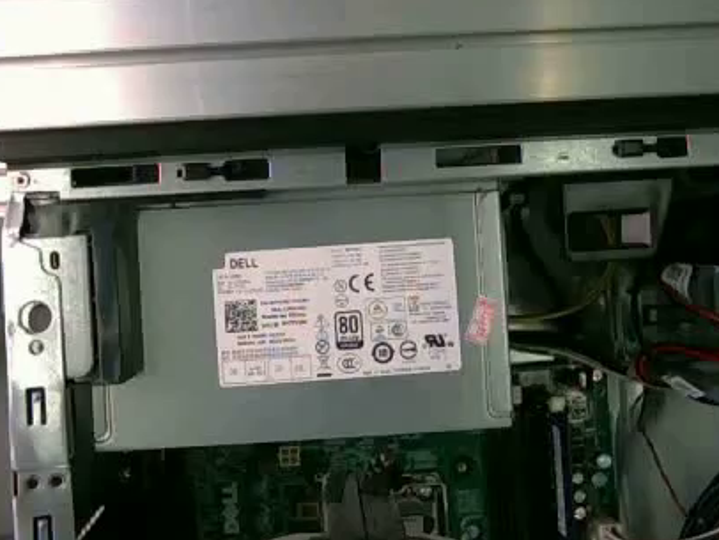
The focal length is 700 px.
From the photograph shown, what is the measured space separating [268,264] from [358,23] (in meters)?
0.21

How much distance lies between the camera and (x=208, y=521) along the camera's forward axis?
0.36 m

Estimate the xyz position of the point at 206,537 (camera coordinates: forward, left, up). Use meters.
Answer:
(0.362, 0.079, -0.137)

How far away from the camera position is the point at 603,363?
37.3 centimetres

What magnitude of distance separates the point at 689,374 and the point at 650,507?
10.2cm

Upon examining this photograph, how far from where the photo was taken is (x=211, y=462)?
1.186 feet

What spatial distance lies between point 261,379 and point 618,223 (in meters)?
0.13

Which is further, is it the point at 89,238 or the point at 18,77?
the point at 18,77

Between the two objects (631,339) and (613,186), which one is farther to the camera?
(631,339)

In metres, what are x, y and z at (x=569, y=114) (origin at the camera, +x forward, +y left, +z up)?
(0.218, -0.064, 0.048)

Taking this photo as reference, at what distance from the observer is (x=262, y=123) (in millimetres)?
209

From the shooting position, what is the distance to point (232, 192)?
0.695 feet

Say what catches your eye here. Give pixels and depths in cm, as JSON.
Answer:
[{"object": "white printed sticker", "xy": [339, 314], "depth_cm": 22.5}, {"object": "power supply", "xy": [177, 342], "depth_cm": 22.0}]

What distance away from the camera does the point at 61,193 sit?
8.14 inches

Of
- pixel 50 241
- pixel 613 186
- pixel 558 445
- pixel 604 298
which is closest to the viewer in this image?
pixel 50 241

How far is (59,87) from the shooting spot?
14.43 inches

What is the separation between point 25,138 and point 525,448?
0.28m

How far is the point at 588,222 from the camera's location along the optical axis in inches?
9.24
